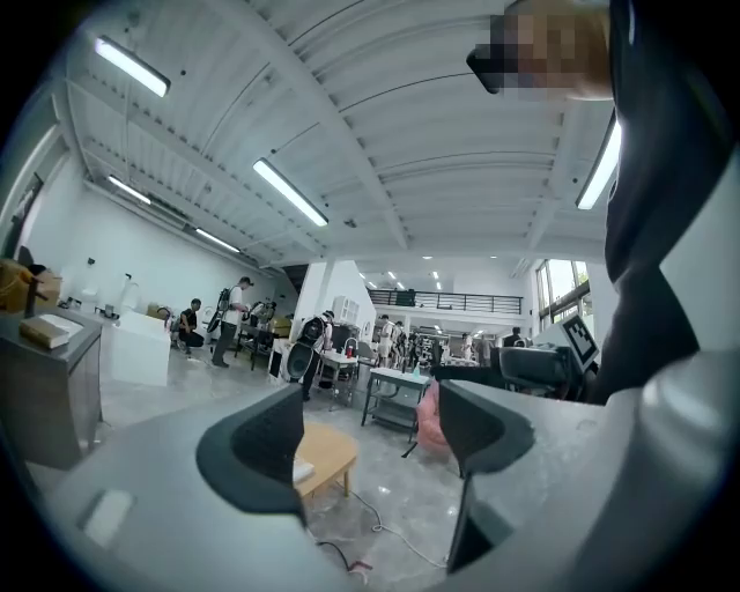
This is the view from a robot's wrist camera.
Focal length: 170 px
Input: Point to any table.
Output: (327, 454)
